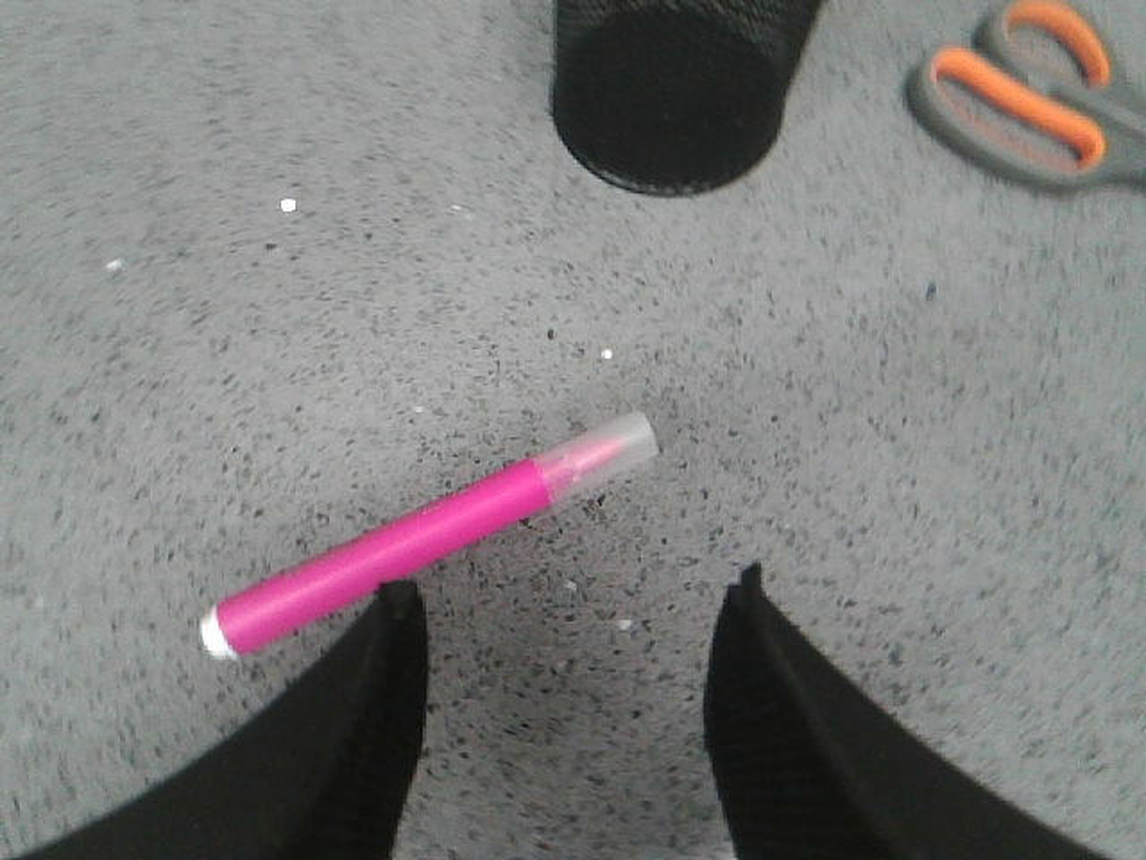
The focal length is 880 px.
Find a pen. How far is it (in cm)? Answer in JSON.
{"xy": [332, 581], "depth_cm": 23.8}
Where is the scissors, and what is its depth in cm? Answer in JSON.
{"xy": [1093, 111], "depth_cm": 31.0}
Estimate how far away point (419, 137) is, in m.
0.310
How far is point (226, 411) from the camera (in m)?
0.270
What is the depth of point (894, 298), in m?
0.290
